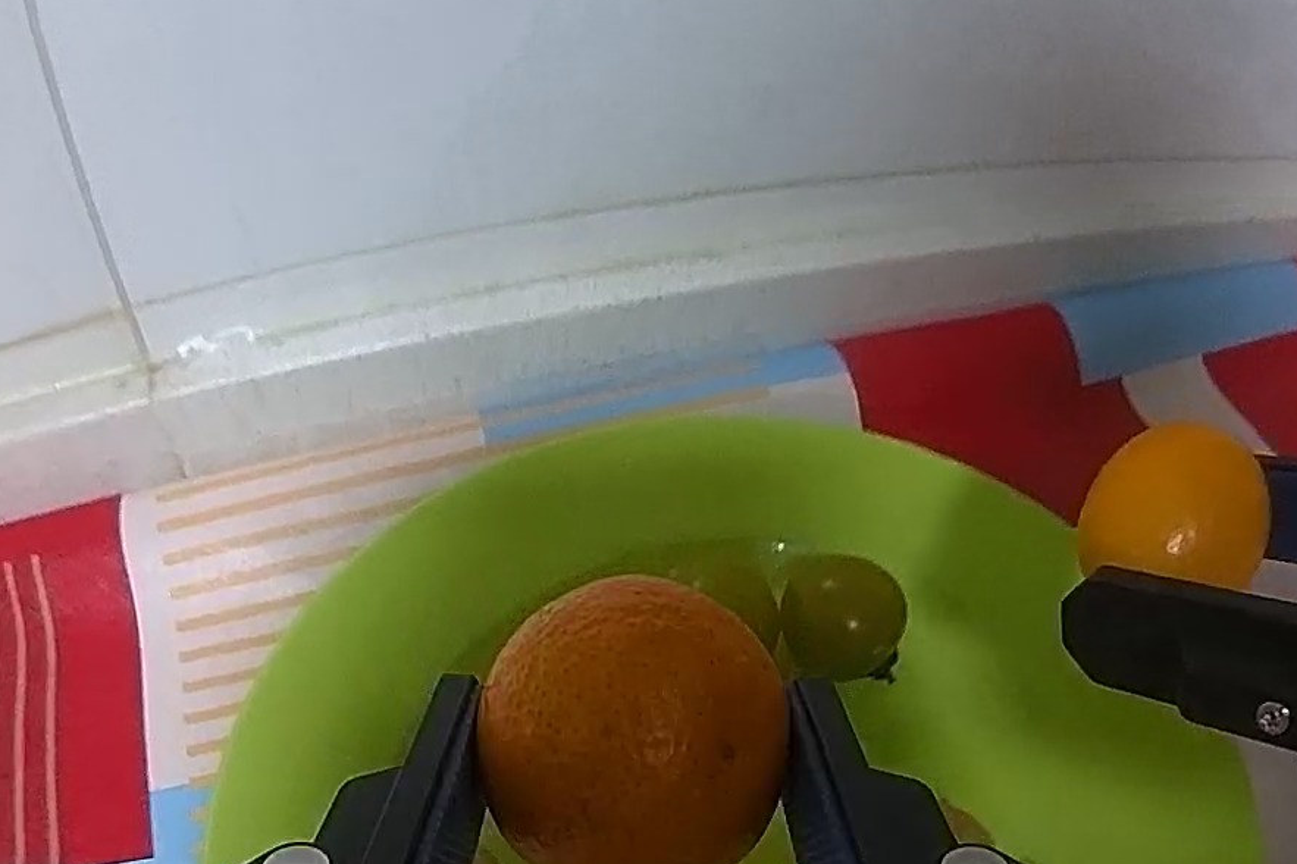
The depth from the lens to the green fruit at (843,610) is 18 centimetres.
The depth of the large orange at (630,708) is 9 centimetres.
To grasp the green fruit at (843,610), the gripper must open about 3 centimetres.
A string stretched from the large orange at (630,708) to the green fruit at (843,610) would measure 10 centimetres.
